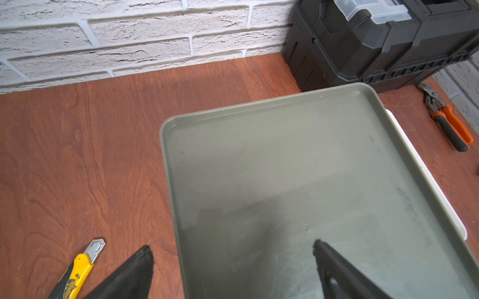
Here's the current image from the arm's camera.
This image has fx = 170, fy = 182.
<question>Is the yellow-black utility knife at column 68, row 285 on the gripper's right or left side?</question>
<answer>left</answer>
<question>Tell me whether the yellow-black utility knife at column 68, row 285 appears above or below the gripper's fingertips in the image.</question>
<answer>below</answer>
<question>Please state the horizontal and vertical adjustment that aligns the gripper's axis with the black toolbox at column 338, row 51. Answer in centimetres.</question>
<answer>right by 18.8 centimetres, then up by 10.7 centimetres</answer>
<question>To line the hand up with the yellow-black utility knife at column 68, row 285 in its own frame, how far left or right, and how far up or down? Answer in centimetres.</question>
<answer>left by 24.3 centimetres, then down by 18.2 centimetres</answer>
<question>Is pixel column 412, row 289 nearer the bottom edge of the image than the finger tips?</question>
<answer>yes</answer>
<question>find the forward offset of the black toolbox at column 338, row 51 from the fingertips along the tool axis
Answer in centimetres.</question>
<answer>29.0 centimetres</answer>
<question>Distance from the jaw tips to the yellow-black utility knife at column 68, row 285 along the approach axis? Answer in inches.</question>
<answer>2.9 inches</answer>
